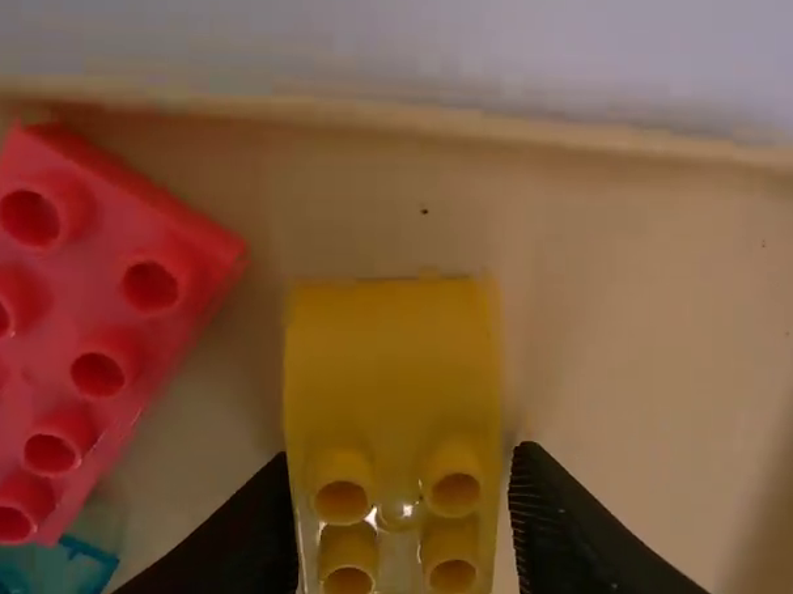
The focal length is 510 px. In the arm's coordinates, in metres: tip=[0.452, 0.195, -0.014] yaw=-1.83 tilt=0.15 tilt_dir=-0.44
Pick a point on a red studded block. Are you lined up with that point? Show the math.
Red studded block: at (98, 343)
Spot straight below the gripper: (411, 474)
Gap right in the picture ≈ -0.042 m
Gap up in the picture ≈ 0.034 m
Picture right, in the arm's axes = (cos(yaw), sin(yaw)) = (cos(-1.83), sin(-1.83)) = (-0.256, -0.967)
Picture up, in the arm's axes = (-sin(yaw), cos(yaw)) = (0.967, -0.256)
Move = gap right × picture right + gap up × picture up = -0.042 × (-0.256, -0.967) + 0.034 × (0.967, -0.256) = (0.044, 0.032) m
Goal = tip + move = (0.452, 0.195) + (0.044, 0.032) = (0.496, 0.227) m
Length of the move = √(0.044² + 0.032²) = 0.054 m
Lined up (within 0.02 m)? 0.054 ≥ 0.02, so no
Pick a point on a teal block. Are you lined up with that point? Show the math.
Teal block: at (64, 571)
Spot straight below the gripper: (411, 474)
Gap right in the picture ≈ -0.065 m
Gap up in the picture ≈ -0.017 m
Picture right, in the arm's axes = (cos(yaw), sin(yaw)) = (cos(-1.83), sin(-1.83)) = (-0.256, -0.967)
Picture up, in the arm's axes = (-sin(yaw), cos(yaw)) = (0.967, -0.256)
Move = gap right × picture right + gap up × picture up = -0.065 × (-0.256, -0.967) + (-0.017) × (0.967, -0.256) = (0.000, 0.067) m
Goal = tip + move = (0.452, 0.195) + (0.000, 0.067) = (0.452, 0.262) m
Length of the move = √(0.000² + 0.067²) = 0.067 m
Lined up (within 0.02 m)? 0.067 ≥ 0.02, so no
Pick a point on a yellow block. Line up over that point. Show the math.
Yellow block: at (391, 349)
Spot straight below the gripper: (411, 474)
Gap right in the picture ≈ -0.003 m
Gap up in the picture ≈ 0.033 m
Picture right, in the arm's axes = (cos(yaw), sin(yaw)) = (cos(-1.83), sin(-1.83)) = (-0.256, -0.967)
Picture up, in the arm's axes = (-sin(yaw), cos(yaw)) = (0.967, -0.256)
Move = gap right × picture right + gap up × picture up = -0.003 × (-0.256, -0.967) + 0.033 × (0.967, -0.256) = (0.033, -0.006) m
Goal = tip + move = (0.452, 0.195) + (0.033, -0.006) = (0.485, 0.189) m
Length of the move = √(0.033² + (-0.006)²) = 0.034 m
Already lined up (within 0.02 m)? 0.034 ≥ 0.02, so no
